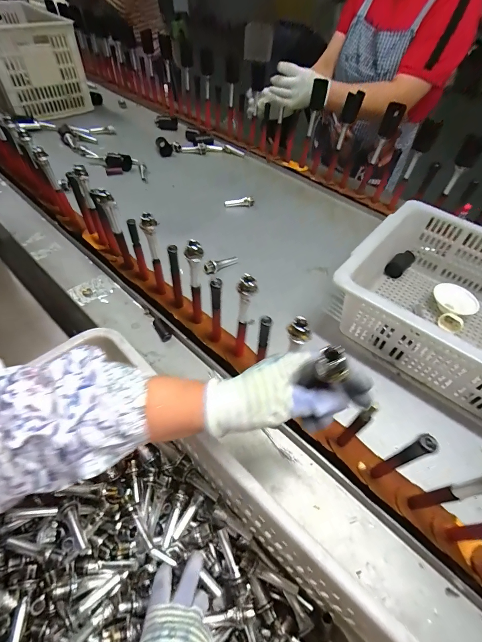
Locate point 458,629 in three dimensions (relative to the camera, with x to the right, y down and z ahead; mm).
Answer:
(244, 346, 351)

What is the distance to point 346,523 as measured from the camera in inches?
16.12

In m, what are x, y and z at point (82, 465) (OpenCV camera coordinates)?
(-0.140, 0.128, 0.276)

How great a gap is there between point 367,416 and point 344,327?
26.2 cm

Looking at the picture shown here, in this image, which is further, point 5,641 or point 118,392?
point 5,641

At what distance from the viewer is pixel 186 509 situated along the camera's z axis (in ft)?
1.566

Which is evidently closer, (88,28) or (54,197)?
(54,197)

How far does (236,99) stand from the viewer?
3.996ft

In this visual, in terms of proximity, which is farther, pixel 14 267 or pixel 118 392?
pixel 14 267

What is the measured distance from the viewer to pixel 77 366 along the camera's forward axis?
0.292 m

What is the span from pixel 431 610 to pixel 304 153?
3.638 ft

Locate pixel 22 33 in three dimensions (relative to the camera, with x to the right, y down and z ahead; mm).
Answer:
(-834, -1095, 1193)

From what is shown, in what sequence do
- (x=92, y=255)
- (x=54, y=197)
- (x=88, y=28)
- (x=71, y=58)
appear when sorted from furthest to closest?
(x=88, y=28)
(x=71, y=58)
(x=54, y=197)
(x=92, y=255)

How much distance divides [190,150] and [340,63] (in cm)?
62.7

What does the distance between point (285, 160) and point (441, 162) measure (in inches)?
18.15

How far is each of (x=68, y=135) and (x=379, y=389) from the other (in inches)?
50.81

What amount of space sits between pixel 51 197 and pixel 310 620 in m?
1.015

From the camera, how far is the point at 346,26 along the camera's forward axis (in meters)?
1.119

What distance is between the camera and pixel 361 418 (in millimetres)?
380

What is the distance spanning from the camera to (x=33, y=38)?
3.989 ft

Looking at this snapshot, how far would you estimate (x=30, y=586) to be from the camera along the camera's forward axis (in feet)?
1.282

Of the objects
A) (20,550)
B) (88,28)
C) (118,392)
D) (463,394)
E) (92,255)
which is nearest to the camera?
(118,392)

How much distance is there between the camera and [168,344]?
1.899 ft
